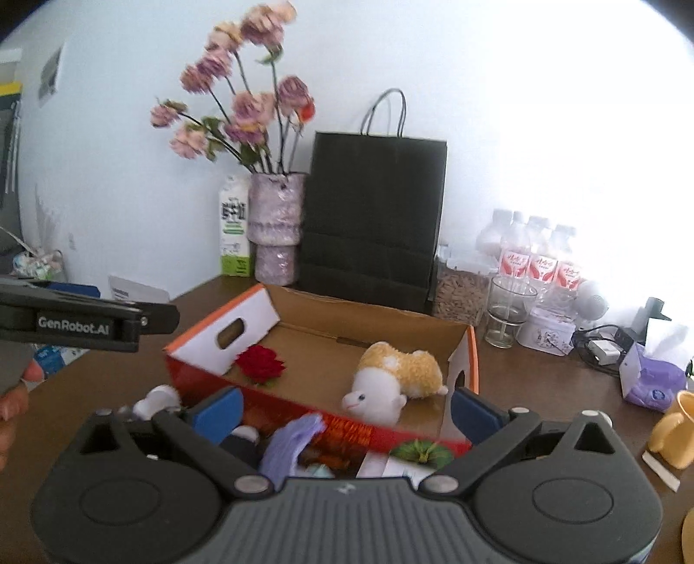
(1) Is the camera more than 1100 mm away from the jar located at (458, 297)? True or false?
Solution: false
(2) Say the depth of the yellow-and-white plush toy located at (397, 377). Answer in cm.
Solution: approximately 36 cm
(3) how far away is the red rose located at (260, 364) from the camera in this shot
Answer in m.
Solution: approximately 0.39 m
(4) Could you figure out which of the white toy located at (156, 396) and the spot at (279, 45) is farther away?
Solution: the spot at (279, 45)
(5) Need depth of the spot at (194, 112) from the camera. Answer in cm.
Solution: approximately 69 cm
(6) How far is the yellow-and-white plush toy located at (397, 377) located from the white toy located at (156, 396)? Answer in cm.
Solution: approximately 27 cm
